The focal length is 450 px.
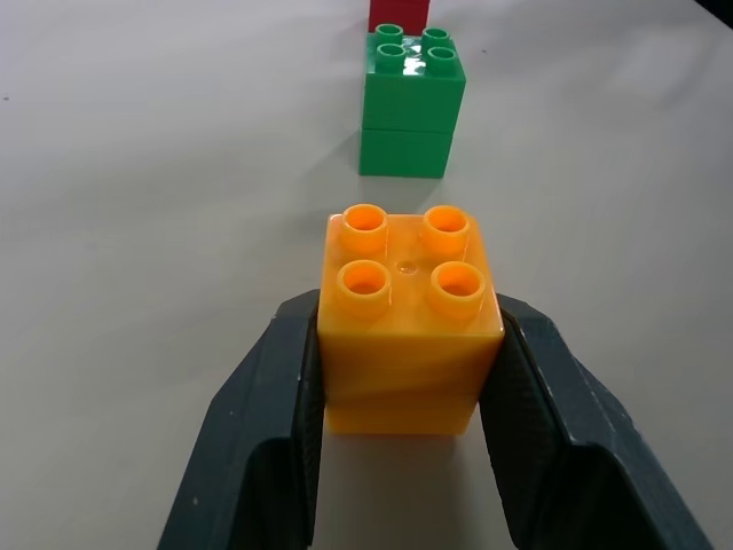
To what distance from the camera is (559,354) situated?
0.227 ft

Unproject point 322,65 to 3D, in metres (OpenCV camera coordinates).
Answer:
(-0.021, -0.102, 0.216)

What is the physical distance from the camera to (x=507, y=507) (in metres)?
0.076

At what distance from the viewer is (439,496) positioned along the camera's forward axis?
3.24 inches

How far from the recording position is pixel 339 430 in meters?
0.085

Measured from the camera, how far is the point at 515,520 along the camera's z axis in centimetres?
7.2

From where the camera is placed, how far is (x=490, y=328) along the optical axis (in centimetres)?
7.4

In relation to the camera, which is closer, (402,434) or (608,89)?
(402,434)

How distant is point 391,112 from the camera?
148 millimetres

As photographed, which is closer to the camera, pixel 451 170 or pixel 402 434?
pixel 402 434

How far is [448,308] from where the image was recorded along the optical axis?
2.91 inches

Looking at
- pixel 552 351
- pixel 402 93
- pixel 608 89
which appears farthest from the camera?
pixel 608 89

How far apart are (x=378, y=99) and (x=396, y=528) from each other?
12.1cm

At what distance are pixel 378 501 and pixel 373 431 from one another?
0.012 metres

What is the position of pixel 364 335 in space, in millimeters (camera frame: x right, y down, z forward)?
(0, 10, 74)

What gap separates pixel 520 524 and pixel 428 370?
0.028 m
